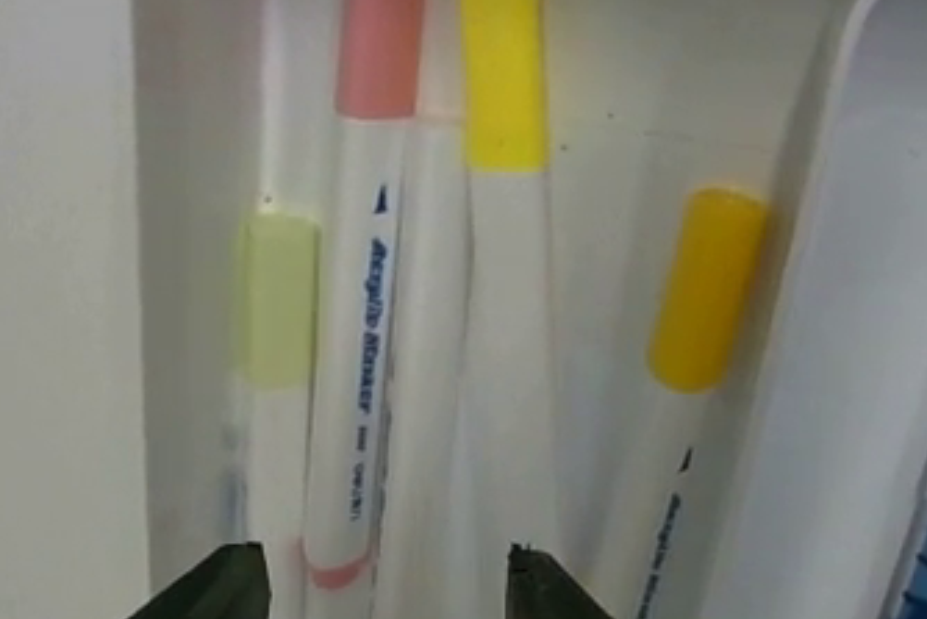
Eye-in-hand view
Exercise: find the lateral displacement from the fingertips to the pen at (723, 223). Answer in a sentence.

I'd say 0.053 m right.

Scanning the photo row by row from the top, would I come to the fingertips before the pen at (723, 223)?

No.

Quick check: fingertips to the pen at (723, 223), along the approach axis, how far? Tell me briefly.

Something like 0.052 m.

